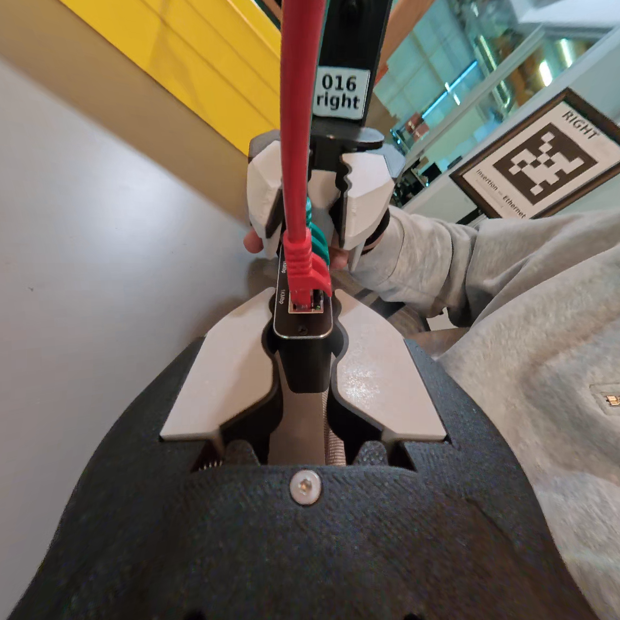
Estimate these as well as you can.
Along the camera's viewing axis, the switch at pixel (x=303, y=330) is eighty-nine millimetres out.
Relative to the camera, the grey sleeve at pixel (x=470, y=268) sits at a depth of three hundred sixty-six millimetres.
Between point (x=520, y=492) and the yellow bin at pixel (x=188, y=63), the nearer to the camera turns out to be point (x=520, y=492).
